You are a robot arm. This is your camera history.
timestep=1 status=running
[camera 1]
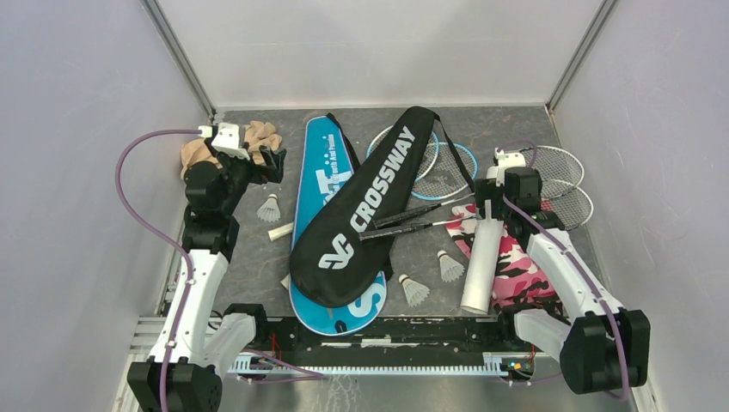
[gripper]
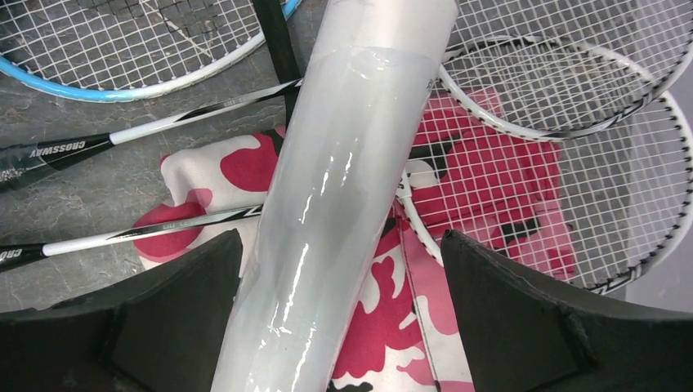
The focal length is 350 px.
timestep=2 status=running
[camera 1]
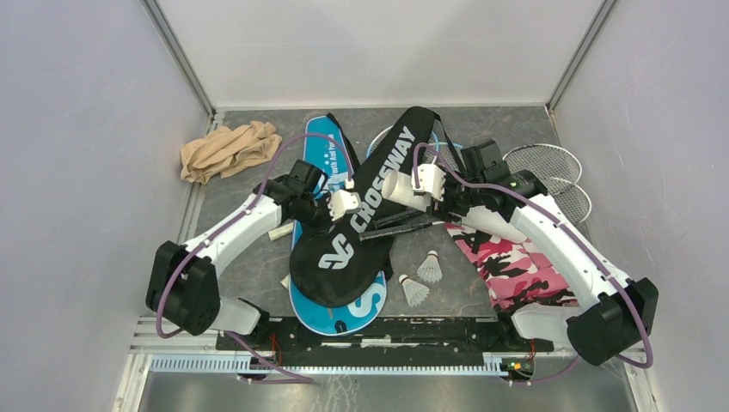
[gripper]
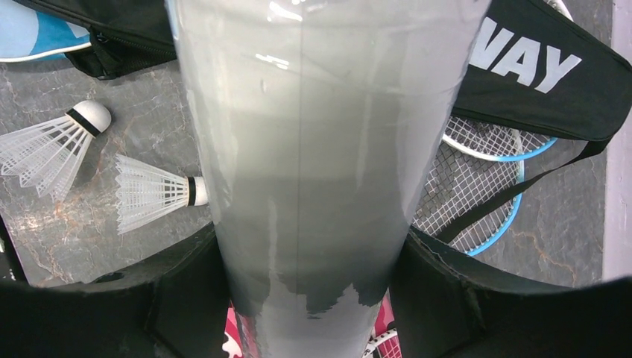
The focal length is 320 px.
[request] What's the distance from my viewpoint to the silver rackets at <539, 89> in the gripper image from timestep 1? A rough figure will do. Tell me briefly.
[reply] The silver rackets at <539, 89> in the gripper image from timestep 1 sits about 27 centimeters away.
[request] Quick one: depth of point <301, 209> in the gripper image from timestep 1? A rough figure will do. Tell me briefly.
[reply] 16 centimeters.
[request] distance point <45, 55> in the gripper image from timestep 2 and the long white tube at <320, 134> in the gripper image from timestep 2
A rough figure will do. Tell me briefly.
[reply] It's about 28 centimeters.
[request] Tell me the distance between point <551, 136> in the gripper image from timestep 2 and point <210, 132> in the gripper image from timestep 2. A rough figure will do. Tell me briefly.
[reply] Close to 43 centimeters.
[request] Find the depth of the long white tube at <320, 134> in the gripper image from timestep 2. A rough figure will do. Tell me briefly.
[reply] 6 centimeters or so.
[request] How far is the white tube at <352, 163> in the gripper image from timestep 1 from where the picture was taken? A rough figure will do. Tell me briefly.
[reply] I'd estimate 16 centimeters.
